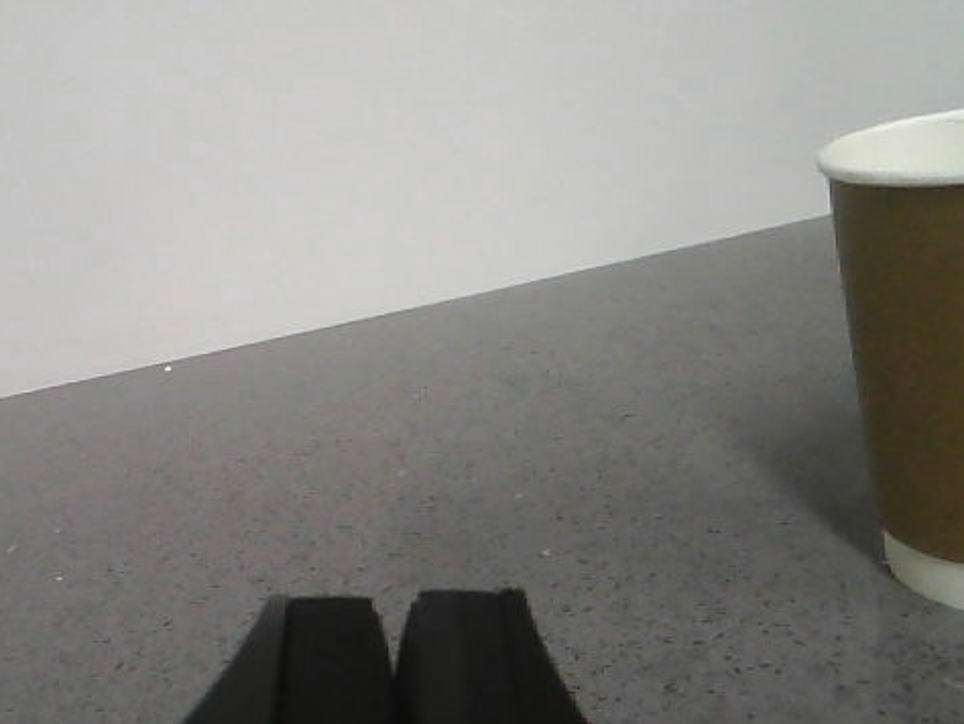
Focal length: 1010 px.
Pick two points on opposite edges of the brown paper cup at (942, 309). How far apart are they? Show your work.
Actual span: about 14.6 cm
Edge pixels: (942, 112), (942, 605)
Span in pixels = 605 - 112 = 493 px
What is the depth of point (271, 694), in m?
0.092
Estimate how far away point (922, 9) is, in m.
0.682
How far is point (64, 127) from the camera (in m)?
0.661
